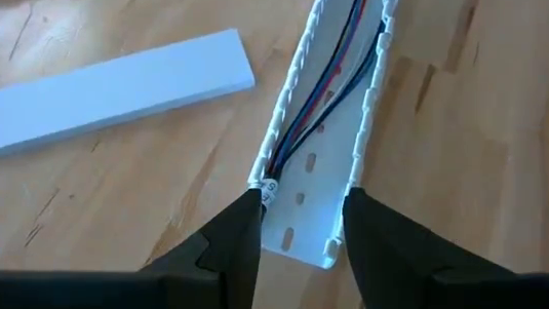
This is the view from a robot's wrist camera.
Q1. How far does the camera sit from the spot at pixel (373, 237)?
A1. roughly 8.1 cm

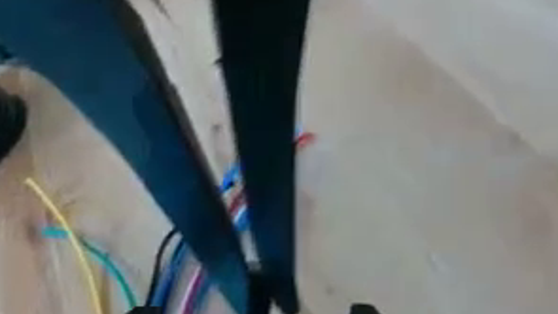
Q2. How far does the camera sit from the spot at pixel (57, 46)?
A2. roughly 10.5 cm

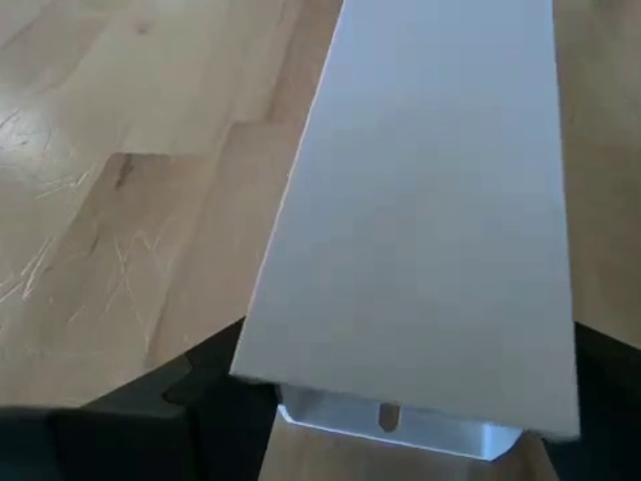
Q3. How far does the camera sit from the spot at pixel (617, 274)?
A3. roughly 13.0 cm

